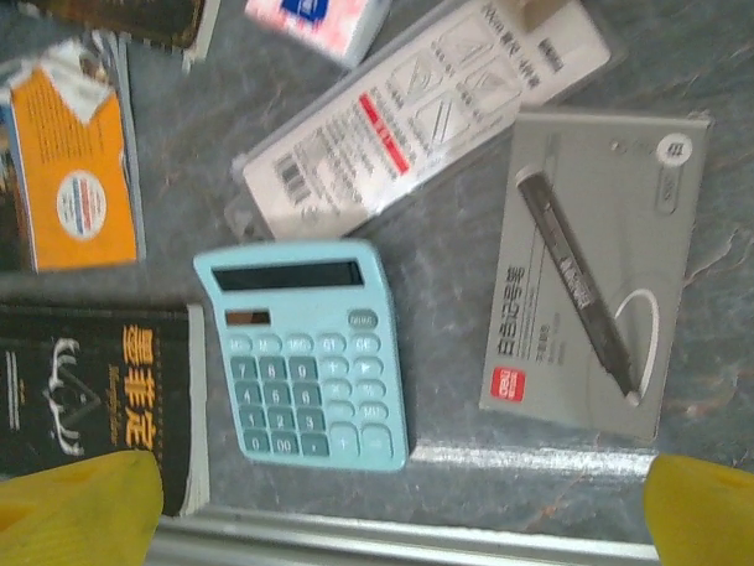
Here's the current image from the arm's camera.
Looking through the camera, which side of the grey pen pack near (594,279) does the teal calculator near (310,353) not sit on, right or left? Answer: right
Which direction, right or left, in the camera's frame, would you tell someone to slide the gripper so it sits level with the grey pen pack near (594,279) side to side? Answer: right
